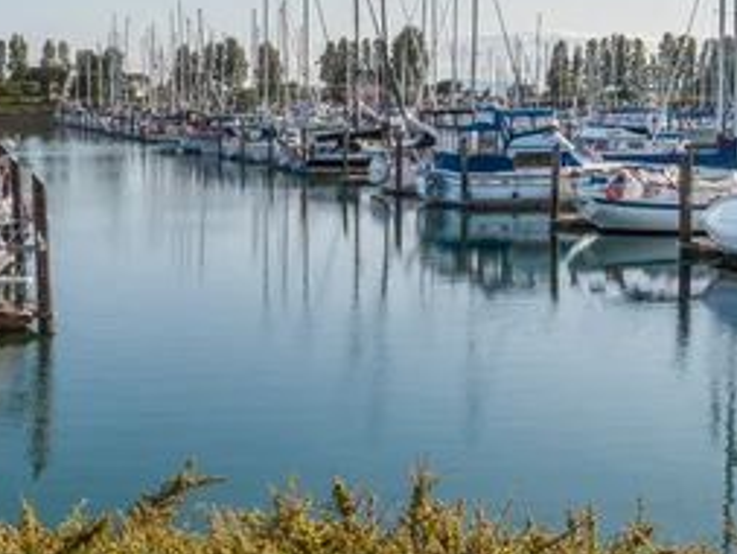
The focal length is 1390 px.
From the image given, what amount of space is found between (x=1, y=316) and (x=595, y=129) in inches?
1983

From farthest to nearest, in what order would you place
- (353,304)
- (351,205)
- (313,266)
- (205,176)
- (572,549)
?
1. (205,176)
2. (351,205)
3. (313,266)
4. (353,304)
5. (572,549)

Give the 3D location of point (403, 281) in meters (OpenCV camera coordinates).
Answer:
(0.90, 0.10, 37.26)

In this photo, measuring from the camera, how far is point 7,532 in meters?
8.22

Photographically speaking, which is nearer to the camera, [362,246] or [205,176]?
[362,246]

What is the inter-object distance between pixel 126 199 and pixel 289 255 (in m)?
19.5

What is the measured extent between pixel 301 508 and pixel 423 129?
182 feet

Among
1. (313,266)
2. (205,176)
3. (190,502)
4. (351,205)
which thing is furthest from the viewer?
(205,176)

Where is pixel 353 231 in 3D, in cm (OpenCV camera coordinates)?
(-52, -157, 4832)

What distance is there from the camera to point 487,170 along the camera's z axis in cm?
5258

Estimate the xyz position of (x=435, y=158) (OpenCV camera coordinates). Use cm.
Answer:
(259, -462, 5473)

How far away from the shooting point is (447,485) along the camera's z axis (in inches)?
710

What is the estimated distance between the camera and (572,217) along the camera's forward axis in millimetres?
47829

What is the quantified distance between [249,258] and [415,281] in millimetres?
6098

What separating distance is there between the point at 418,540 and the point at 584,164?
44490 millimetres

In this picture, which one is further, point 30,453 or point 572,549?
point 30,453

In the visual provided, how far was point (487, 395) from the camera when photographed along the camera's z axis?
23.6 meters

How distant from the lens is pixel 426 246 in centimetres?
4436

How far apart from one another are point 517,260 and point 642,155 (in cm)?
1252

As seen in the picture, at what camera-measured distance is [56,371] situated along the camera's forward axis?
77.8 ft

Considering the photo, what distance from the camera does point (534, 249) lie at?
142 feet

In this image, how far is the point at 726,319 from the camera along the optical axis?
3099 centimetres

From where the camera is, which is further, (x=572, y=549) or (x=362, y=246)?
(x=362, y=246)
